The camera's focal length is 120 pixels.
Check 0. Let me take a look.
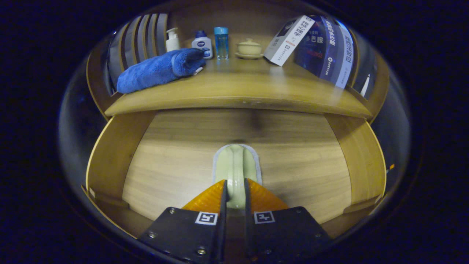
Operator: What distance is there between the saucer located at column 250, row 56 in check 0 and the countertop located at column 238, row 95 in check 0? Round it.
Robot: 25 cm
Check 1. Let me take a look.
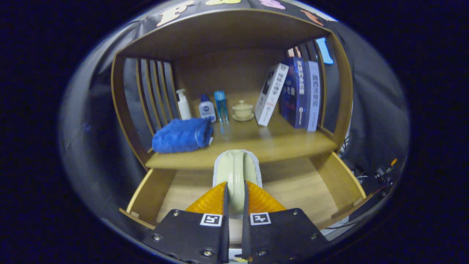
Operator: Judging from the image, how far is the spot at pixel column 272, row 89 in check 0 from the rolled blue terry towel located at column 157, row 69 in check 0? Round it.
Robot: 17 cm
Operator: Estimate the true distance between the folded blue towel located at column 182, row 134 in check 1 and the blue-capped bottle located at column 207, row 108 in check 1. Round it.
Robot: 22 cm
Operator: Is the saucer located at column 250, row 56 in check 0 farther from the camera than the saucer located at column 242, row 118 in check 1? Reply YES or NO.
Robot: NO
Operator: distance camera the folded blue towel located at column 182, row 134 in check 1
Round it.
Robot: 29 cm
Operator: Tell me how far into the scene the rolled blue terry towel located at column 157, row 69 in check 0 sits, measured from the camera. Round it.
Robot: 12 cm
